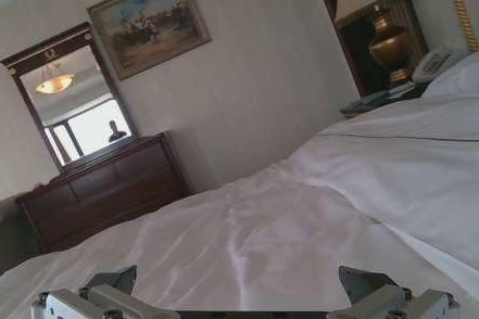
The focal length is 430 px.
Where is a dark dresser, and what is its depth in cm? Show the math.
Pixel: (135, 179)
Edge pixels: (33, 226), (176, 160)
Size in the image = √((176 - 33)² + (226 - 160)²) = 157 px
Real size ≈ 112.8 cm
Depth = focal length × real size / size in the image = 430 × 112.8 / 157 = 308.9 cm
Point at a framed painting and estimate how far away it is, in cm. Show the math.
Pixel: (150, 24)
Edge pixels: (104, 44), (195, 3)
Size in the image = √((195 - 104)² + (44 - 3)²) = 100 px
Real size ≈ 77.8 cm
Depth = focal length × real size / size in the image = 430 × 77.8 / 100 = 334.5 cm
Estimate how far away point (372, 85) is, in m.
3.299
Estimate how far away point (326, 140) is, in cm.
121.0
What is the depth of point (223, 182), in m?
3.506
